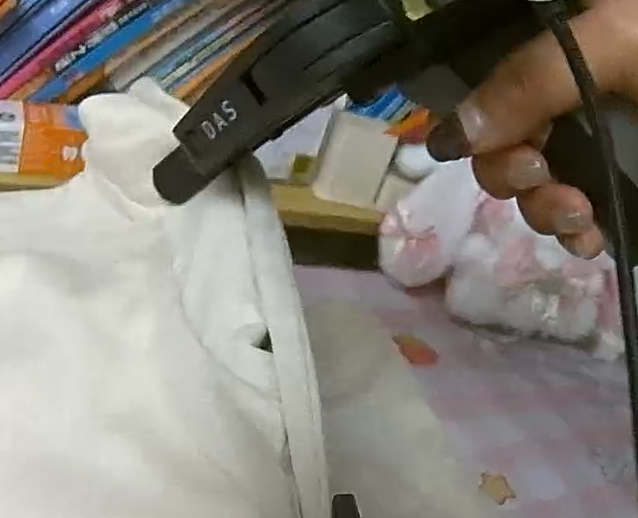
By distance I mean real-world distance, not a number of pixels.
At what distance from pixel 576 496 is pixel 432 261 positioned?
221 millimetres

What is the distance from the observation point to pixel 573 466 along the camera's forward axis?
17.52 inches

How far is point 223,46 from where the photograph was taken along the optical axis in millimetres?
540

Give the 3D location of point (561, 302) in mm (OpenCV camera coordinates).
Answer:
(209, 34, 561)

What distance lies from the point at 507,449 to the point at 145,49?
16.02 inches

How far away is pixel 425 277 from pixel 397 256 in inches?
1.21

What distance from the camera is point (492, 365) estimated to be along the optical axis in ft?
1.73

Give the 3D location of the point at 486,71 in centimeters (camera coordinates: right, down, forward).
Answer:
(4.9, -5.6, 19.2)

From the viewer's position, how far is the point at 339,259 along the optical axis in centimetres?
60.4

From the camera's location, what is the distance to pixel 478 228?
55.0 centimetres

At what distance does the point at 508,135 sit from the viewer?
0.620ft

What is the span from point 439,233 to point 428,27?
0.37 meters

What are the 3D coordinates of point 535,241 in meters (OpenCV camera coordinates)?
(0.178, -0.017, 0.546)

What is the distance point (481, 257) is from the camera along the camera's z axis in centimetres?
54.8

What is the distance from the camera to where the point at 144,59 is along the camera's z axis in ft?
1.73

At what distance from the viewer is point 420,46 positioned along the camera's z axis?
19.2 cm
